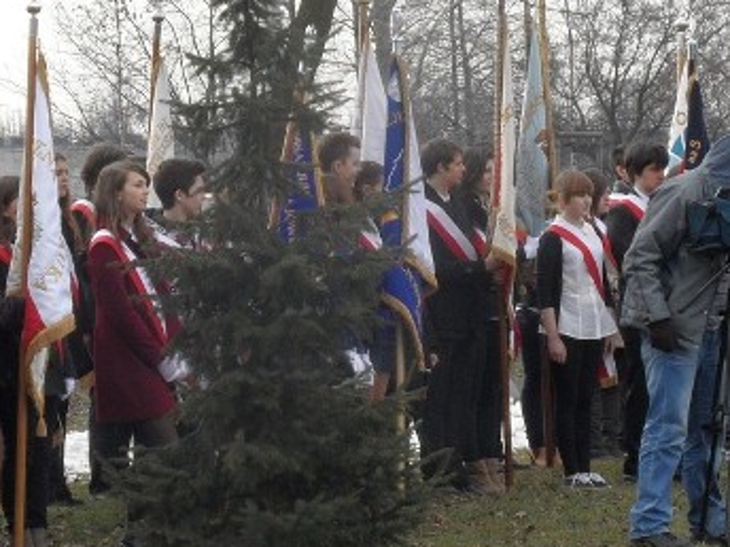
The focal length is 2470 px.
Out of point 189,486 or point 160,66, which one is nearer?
point 189,486

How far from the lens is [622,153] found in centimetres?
1587

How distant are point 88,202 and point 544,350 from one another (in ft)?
12.2

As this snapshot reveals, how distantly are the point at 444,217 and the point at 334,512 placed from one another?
6.03m

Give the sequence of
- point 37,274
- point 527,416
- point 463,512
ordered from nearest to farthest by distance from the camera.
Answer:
point 37,274, point 463,512, point 527,416

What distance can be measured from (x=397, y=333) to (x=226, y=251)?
15.8 ft

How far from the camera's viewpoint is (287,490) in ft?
33.1

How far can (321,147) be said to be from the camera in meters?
13.9

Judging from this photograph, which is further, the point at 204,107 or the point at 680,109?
the point at 680,109

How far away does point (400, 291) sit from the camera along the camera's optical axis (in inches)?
579

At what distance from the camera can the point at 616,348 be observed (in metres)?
17.2

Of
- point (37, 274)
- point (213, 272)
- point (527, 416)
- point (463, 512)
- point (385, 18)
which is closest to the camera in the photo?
point (213, 272)

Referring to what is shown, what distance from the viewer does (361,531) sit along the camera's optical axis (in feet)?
33.0

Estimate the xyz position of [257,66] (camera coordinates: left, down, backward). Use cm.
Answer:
(45, -86, -1027)

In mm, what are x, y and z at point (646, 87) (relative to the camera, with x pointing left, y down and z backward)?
(-3915, -2586, -34473)

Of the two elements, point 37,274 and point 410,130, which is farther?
point 410,130

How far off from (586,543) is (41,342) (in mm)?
3040

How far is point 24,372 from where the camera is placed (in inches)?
490

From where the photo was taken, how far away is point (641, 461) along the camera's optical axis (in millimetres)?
12617

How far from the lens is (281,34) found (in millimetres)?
10320

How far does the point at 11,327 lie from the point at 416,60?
34.8 metres

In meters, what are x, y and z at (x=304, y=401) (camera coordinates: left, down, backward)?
(0.25, 0.52, -10.01)

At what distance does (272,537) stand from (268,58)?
6.50ft
